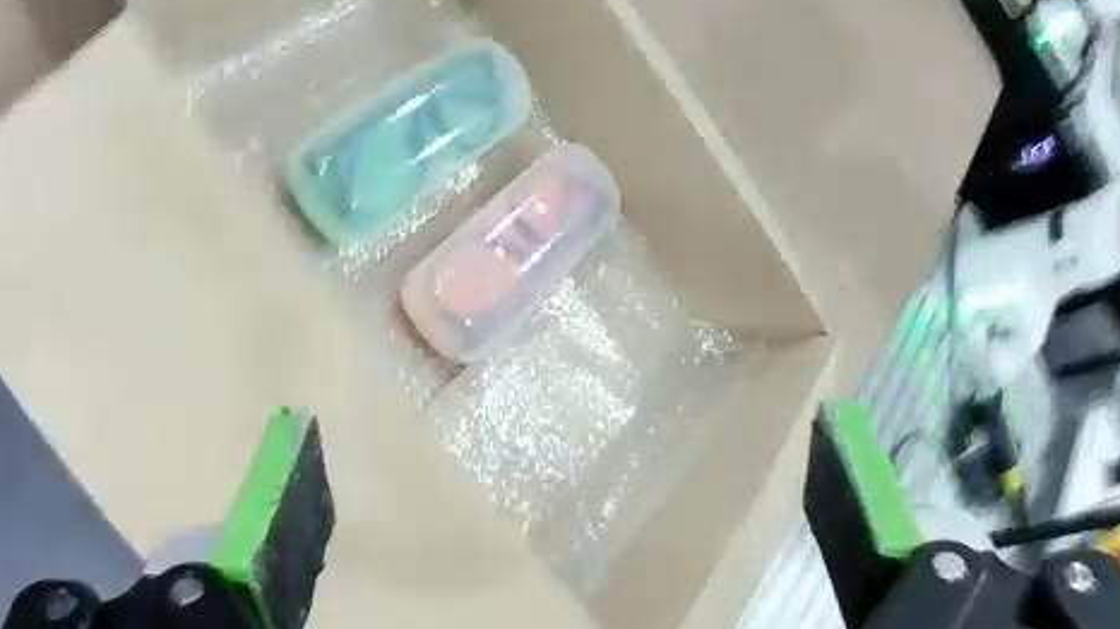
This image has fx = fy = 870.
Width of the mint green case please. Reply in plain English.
The mint green case is approximately 2.5 inches in width.

